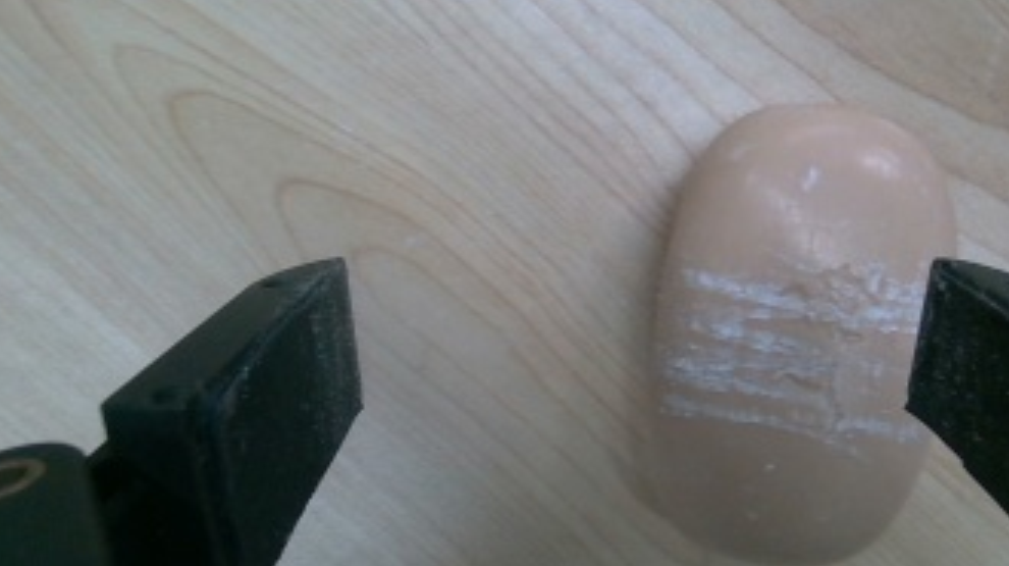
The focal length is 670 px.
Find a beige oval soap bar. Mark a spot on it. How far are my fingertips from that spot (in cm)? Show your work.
Where the fingertips would meet: at (650, 310), depth ~ 11.2 cm
Beige oval soap bar: at (811, 230), depth ~ 12.2 cm
Forward = object depth - fingertip depth = 12.2 - 11.2 = 1.0 cm
Right of the fingertips ~ 3.0 cm
Down from the fingertips ~ -1.4 cm
Total distance = sqrt(forward**2 + right**2 + down**2) = sqrt(1.0**2 + 3.0**2 + (-1.4)**2) = 3.5 cm
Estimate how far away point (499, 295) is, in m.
0.146
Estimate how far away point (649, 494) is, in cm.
14.8
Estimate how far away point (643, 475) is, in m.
0.148
